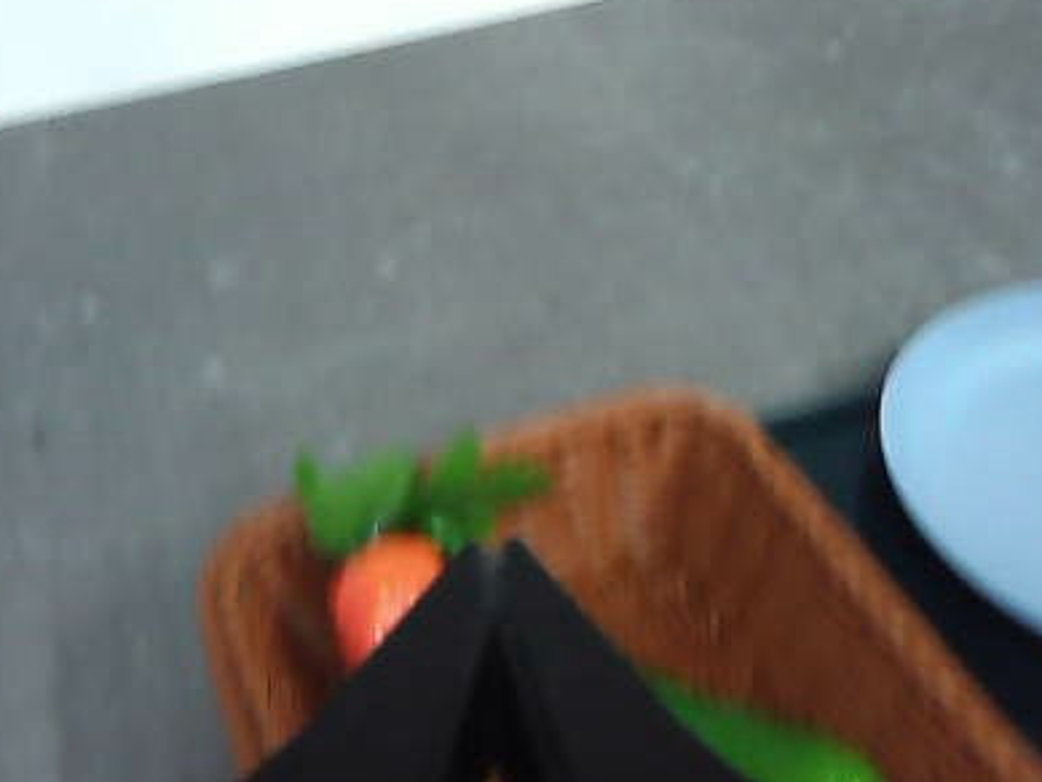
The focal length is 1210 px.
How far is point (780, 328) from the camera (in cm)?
57.0
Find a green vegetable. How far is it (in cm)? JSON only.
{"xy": [454, 496], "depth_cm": 40.6}
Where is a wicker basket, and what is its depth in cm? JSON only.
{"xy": [679, 523], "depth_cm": 44.8}
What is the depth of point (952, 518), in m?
0.468
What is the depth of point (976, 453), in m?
0.499
